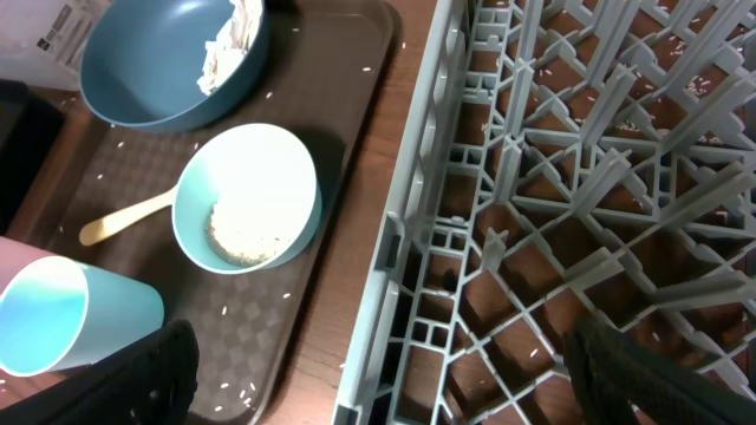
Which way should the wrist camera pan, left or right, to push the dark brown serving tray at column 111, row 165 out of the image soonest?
right
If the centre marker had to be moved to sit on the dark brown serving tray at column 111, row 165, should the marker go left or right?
left
